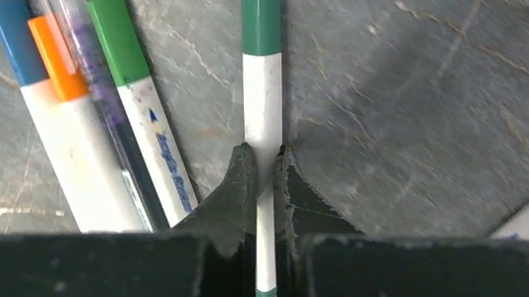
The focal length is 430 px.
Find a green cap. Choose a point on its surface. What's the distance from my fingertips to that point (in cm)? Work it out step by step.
Where the fingertips would meet: pixel (268, 154), depth ~ 15.0 cm
Green cap: pixel (107, 6), depth ~ 14.1 cm
Forward = object depth - fingertip depth = 14.1 - 15.0 = -0.9 cm
Right of the fingertips ~ -5.3 cm
Down from the fingertips ~ -5.0 cm
Total distance = sqrt(forward**2 + right**2 + down**2) = sqrt((-0.9)**2 + (-5.3)**2 + (-5.0)**2) = 7.3 cm
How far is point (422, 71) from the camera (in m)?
0.141
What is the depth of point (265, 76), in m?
0.137
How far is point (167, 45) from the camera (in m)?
0.150
